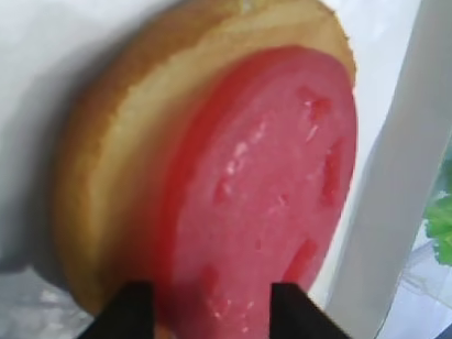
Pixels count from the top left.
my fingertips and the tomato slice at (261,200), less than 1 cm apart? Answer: No.
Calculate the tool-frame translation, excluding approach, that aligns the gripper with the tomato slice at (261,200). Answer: Right 1.1 cm and up 2.3 cm.
